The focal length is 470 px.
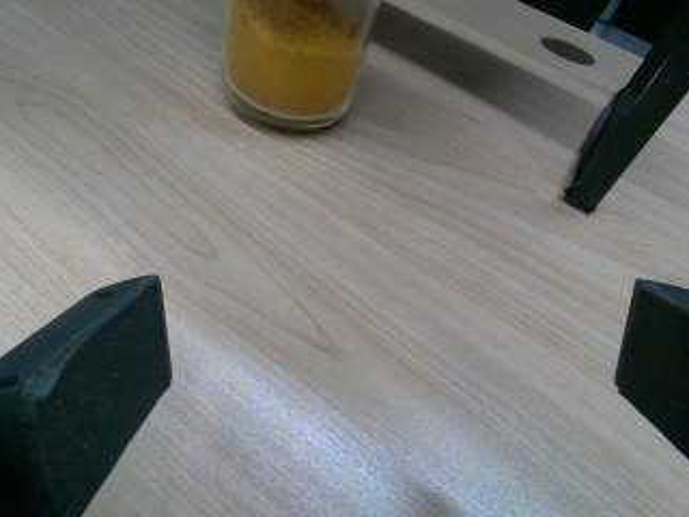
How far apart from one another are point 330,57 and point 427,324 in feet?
0.30

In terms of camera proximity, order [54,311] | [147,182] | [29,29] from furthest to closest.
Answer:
[29,29]
[147,182]
[54,311]

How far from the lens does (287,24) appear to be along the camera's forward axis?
14.6 cm

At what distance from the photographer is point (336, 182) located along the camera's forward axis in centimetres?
16.0

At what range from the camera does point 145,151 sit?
0.485 ft

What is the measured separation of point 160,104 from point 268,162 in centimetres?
4.6

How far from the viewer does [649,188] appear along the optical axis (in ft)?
0.69

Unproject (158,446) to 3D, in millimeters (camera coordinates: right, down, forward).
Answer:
(-36, 37, 91)

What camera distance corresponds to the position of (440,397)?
4.43 inches

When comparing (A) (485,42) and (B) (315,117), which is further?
(A) (485,42)

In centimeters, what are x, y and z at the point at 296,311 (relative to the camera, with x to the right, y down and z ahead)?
(-1.2, 1.3, 12.0)

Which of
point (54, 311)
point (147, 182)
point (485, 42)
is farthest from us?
point (485, 42)

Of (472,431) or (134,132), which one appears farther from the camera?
(134,132)

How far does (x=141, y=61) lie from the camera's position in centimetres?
18.3

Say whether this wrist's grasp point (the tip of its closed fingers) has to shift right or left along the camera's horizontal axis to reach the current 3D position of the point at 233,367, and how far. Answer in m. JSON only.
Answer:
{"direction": "left", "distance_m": 0.035}

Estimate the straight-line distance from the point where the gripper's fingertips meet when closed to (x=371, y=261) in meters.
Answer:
0.03

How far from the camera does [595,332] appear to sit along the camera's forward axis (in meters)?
0.14

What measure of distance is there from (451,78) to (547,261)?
127mm

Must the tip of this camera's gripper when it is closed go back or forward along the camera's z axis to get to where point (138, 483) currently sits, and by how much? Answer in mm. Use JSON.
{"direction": "back", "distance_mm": 26}

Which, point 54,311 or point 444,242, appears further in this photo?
point 444,242

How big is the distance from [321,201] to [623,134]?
10.9 cm

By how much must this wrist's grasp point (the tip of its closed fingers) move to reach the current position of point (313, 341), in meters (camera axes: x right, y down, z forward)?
(-0.018, 0.014, 0.003)

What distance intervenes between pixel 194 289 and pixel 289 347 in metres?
0.03

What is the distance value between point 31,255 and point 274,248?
59 mm

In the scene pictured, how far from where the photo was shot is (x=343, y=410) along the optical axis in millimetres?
105

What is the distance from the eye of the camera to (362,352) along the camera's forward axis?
11.6 cm

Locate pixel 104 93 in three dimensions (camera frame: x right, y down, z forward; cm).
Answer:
(-8.4, -5.8, 16.4)
